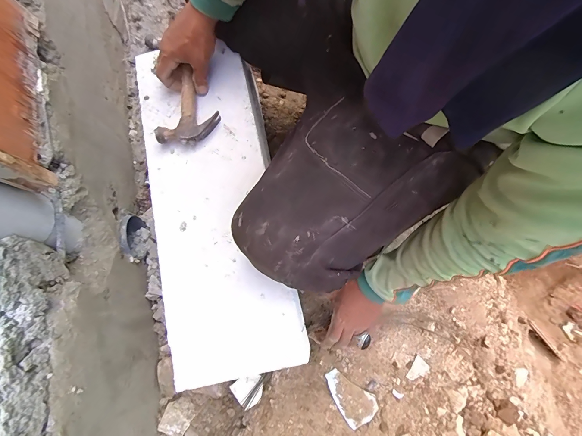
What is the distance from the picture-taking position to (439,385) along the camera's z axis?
61.7 cm

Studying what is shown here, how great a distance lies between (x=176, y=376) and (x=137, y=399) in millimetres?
170

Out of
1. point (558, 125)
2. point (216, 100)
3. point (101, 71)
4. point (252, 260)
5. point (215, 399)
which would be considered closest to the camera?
point (558, 125)

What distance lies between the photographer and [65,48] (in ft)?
1.808

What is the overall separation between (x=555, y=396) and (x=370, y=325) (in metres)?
0.536

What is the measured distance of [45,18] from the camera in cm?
50.6

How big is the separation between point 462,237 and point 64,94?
65.9 centimetres

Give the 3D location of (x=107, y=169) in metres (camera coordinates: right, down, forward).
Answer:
(-0.368, -0.097, 0.601)

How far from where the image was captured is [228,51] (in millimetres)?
561

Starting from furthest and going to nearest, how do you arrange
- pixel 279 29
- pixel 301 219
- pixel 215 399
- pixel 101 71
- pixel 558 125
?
pixel 101 71, pixel 215 399, pixel 279 29, pixel 301 219, pixel 558 125

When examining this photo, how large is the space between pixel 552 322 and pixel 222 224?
1.050 m

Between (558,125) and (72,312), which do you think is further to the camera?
(72,312)

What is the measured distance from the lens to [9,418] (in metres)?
0.345

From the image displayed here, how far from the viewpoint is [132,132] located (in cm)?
74.7

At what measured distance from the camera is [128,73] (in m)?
0.795

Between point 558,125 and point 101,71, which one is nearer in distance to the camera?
point 558,125

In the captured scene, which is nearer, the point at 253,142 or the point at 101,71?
the point at 253,142

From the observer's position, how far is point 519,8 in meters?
0.145

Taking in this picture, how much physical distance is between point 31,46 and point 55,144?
6.35 inches

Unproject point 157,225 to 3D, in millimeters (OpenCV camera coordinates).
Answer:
(-217, 12, 487)

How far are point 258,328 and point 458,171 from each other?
1.156 ft

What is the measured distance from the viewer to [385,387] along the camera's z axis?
600 mm

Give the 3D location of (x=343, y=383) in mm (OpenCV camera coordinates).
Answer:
(104, 328, 592)
